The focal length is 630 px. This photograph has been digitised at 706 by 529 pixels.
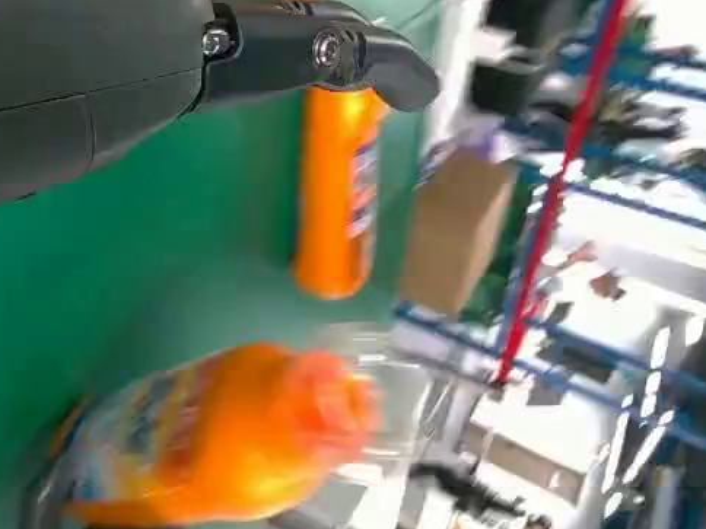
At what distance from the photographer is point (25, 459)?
1.274 ft

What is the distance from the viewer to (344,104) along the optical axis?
546 millimetres

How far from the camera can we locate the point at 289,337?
0.736m

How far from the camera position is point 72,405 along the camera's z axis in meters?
0.414

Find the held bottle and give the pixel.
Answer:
(222, 443)

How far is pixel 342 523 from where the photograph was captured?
5.611 ft
